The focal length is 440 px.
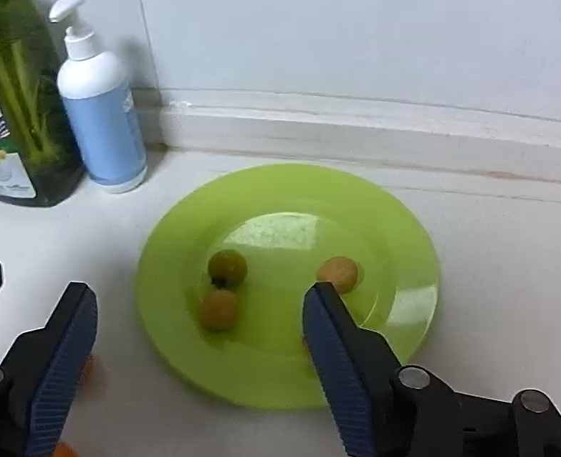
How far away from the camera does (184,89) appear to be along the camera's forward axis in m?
0.411

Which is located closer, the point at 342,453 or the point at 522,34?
the point at 342,453

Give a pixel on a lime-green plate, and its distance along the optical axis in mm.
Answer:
(402,231), 342 mm

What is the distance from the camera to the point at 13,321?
0.298 m

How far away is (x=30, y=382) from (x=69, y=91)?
11.98 inches

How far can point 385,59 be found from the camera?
0.359 m

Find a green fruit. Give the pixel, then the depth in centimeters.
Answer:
(228, 268), 30.8 centimeters

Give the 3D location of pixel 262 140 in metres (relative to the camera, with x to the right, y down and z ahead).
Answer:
(-0.017, -0.085, 0.424)

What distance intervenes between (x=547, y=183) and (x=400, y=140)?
17.3cm

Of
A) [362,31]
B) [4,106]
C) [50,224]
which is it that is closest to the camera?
[4,106]

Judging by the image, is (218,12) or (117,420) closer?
(117,420)

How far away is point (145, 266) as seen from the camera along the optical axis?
318mm

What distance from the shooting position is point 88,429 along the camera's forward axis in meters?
0.247

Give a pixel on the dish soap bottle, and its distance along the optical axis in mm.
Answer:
(1, 95), 290 mm

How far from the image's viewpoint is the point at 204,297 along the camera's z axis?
0.316 m

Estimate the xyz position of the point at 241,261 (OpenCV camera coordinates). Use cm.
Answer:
(-2.8, 2.3, 31.3)

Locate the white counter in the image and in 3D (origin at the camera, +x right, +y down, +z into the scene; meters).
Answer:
(552, 324), at (0.217, 0.081, 0.295)

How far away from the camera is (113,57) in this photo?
324 mm

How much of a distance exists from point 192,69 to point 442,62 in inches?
9.18

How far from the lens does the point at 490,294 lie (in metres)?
0.319

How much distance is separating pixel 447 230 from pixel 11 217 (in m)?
0.408
